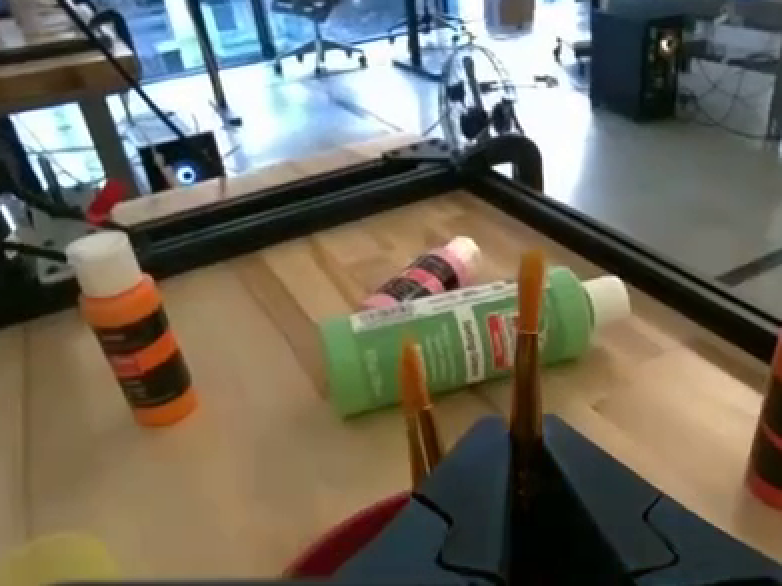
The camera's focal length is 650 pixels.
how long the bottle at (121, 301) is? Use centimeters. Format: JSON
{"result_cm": 10.0}
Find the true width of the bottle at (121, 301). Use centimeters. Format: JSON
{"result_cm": 3.1}
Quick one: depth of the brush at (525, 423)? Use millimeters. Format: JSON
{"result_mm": 99}
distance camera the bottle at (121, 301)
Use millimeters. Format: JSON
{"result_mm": 299}
